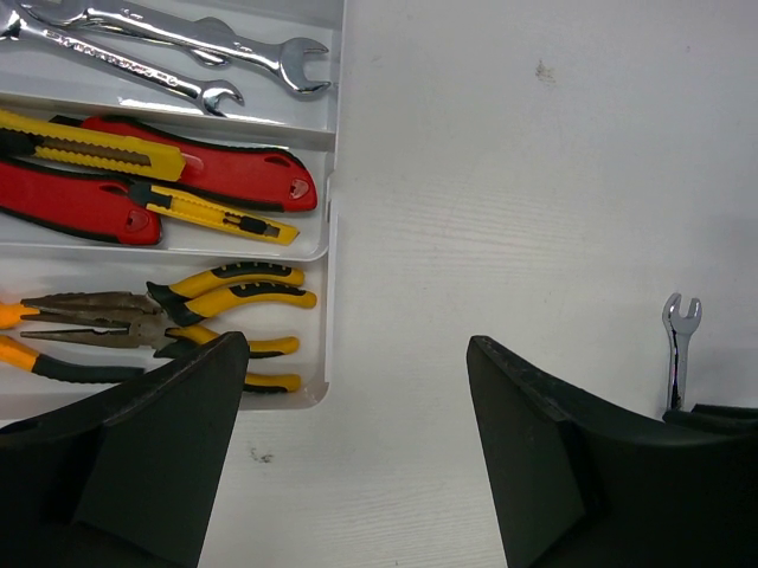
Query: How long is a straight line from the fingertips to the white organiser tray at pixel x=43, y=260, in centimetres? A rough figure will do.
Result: 24 centimetres
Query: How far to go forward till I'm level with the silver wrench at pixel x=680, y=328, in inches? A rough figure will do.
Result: 6 inches
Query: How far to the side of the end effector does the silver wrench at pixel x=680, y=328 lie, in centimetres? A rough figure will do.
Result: right: 28 centimetres
